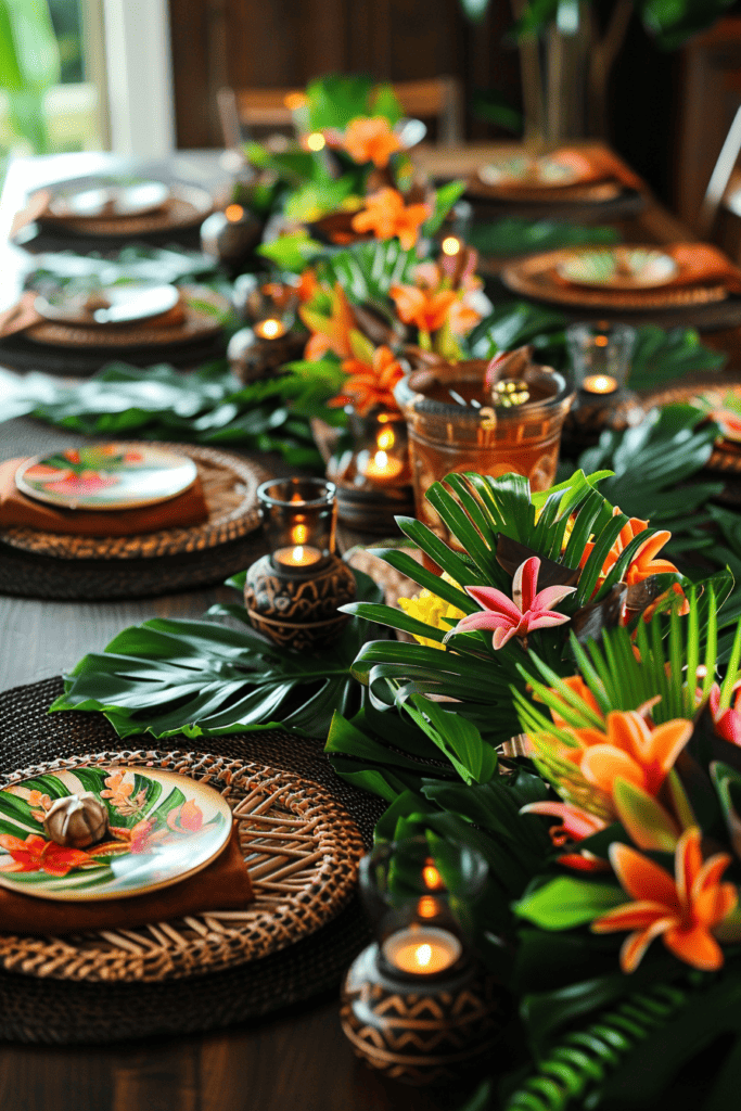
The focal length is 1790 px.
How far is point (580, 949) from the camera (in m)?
1.195
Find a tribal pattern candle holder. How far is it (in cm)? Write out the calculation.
Location: (420, 1020)
Opposite edges: (340, 1011), (502, 1029)
Size in the image = sqrt((502 - 340)**2 + (1029 - 1011)**2) = 163 px
Physical size ~ 10.9 cm
Distance = focal length * physical size / size in the image = 1790 * 10.9 / 163 = 119.7 cm
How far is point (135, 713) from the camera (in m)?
1.575
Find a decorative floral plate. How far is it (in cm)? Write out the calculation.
Location: (106, 476)
Opposite edges: (15, 479), (195, 472)
Size in the image = sqrt((195 - 15)**2 + (479 - 472)**2) = 180 px
Physical size ~ 20.1 cm
Distance = focal length * physical size / size in the image = 1790 * 20.1 / 180 = 199.9 cm
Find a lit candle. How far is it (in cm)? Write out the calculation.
Location: (422, 950)
Opposite edges: (382, 950), (462, 950)
Size in the image = 462 - 382 = 80 px
Physical size ~ 5.5 cm
Distance = focal length * physical size / size in the image = 1790 * 5.5 / 80 = 123.1 cm
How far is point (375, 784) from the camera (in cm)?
146.4
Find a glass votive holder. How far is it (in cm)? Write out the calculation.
Location: (421, 966)
Opposite edges: (421, 837), (421, 1083)
Size in the image = 1083 - 837 = 246 px
Physical size ~ 16.7 cm
Distance = focal length * physical size / size in the image = 1790 * 16.7 / 246 = 121.5 cm
